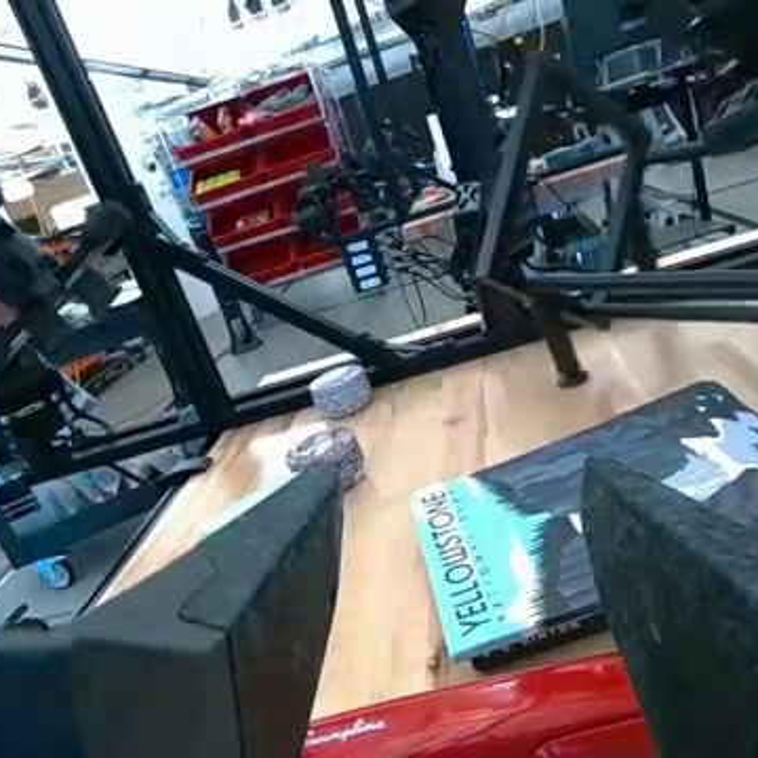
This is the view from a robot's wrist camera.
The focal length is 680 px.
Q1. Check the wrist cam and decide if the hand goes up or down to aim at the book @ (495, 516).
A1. Down

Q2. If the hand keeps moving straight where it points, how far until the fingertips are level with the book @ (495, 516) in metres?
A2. 0.252 meters

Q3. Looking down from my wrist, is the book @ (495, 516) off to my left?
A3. No

